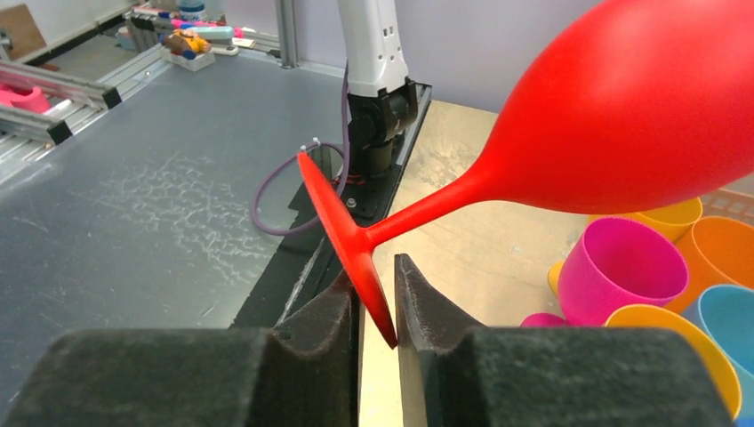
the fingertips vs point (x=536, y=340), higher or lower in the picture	higher
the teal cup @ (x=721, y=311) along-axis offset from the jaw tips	5.1 cm
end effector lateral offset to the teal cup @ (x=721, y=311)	right 27.1 cm
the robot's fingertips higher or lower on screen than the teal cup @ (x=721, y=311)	higher
